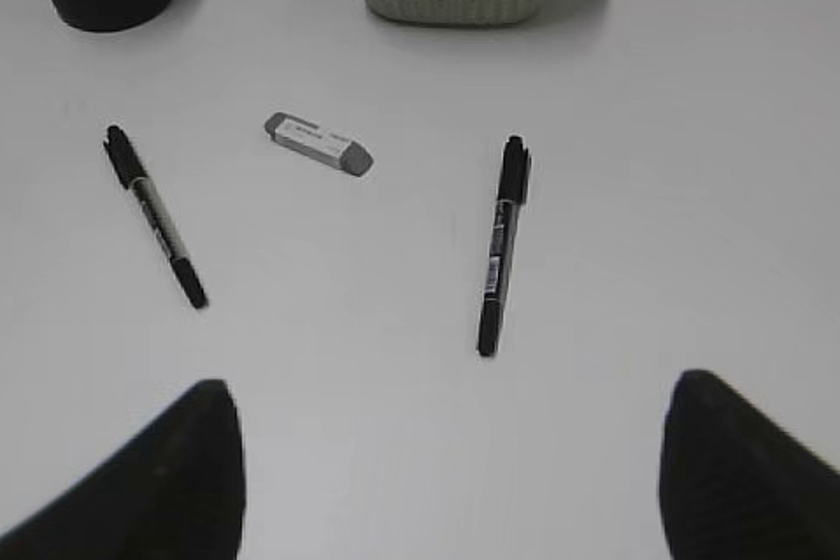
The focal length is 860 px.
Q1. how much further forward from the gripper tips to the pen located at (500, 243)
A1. 0.295 m

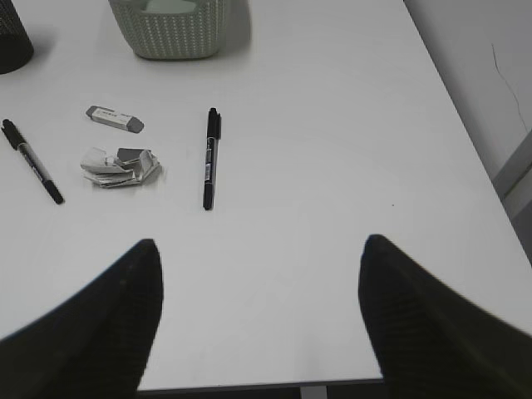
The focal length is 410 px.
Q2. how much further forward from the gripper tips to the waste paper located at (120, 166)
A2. 0.267 m

